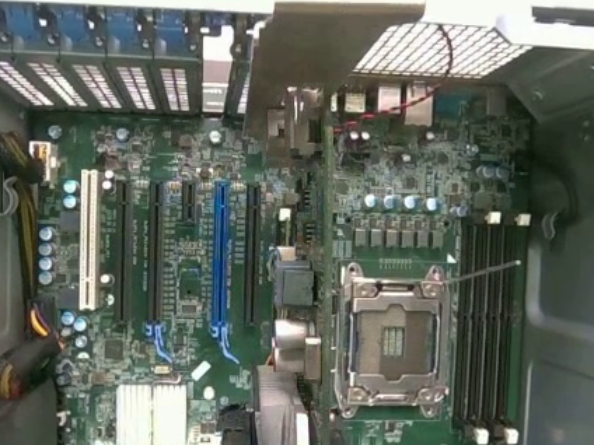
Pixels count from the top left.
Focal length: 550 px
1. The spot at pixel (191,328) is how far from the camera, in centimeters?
Around 34.7 centimeters.
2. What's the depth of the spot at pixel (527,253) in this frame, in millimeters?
Around 387 millimeters.
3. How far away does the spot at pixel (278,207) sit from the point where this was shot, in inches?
Around 14.1 inches.
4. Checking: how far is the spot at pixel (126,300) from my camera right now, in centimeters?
Around 34.0 centimeters.
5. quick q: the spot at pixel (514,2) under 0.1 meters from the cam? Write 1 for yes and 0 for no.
0
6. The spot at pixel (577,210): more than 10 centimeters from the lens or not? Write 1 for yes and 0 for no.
1
